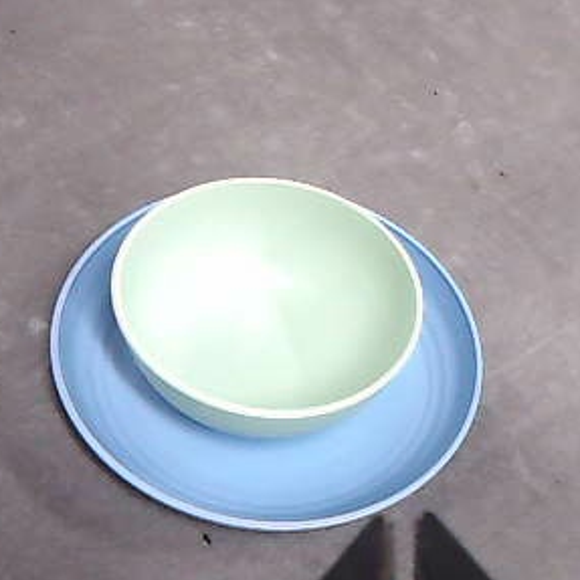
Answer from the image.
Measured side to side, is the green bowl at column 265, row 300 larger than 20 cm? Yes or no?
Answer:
No.
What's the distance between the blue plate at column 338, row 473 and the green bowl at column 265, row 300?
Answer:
I'd say 10.0 cm.
